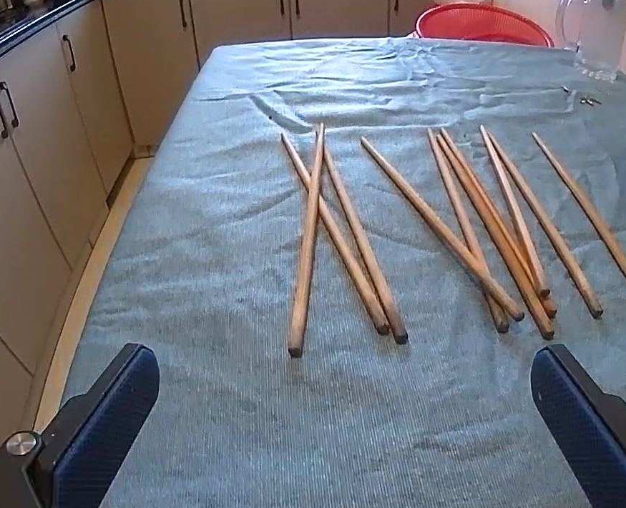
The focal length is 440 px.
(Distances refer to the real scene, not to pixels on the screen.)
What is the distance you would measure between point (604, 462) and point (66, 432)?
109mm

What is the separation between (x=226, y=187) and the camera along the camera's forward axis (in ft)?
1.165

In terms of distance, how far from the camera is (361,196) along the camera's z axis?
340 mm

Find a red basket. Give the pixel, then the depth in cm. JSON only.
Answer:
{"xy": [483, 24], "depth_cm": 98.7}

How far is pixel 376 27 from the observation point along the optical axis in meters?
1.478

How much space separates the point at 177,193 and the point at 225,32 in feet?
4.514

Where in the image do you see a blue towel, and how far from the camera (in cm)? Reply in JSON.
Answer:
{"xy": [320, 444], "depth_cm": 19.7}

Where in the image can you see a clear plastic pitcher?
(595,29)

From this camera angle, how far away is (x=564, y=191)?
33.7cm

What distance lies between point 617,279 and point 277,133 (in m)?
0.328

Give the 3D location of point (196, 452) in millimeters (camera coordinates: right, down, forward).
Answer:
(-58, 98, 195)

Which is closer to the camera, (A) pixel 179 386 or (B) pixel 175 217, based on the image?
(A) pixel 179 386

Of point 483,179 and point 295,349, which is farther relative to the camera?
point 483,179

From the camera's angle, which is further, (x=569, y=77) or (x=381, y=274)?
(x=569, y=77)

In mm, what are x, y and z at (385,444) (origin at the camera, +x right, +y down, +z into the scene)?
(33, 91, 194)

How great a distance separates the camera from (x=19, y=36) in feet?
2.870

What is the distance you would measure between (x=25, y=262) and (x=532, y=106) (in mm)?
1165

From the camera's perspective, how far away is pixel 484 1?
3.880 ft

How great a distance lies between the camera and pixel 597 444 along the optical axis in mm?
71

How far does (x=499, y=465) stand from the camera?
17.6 cm
